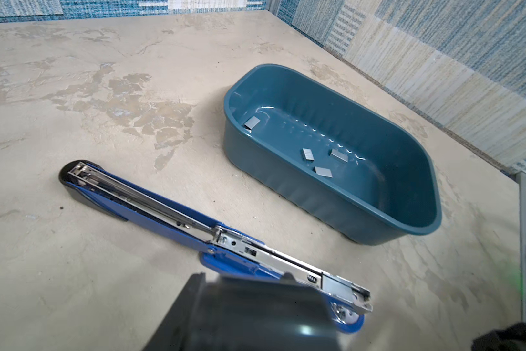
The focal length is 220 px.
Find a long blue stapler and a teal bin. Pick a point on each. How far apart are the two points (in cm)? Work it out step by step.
Long blue stapler: pixel (159, 209), depth: about 18.7 cm
Teal bin: pixel (278, 181), depth: about 23.5 cm
Difference across the image: about 11.2 cm
Depth difference = 23.5 - 18.7 = 4.8 cm
Distance = sqrt(difference across the image^2 + depth difference^2) = sqrt(11.2^2 + 4.8^2) = 12.2 cm
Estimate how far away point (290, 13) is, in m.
0.683
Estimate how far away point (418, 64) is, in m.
0.503
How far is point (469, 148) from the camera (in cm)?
48.9
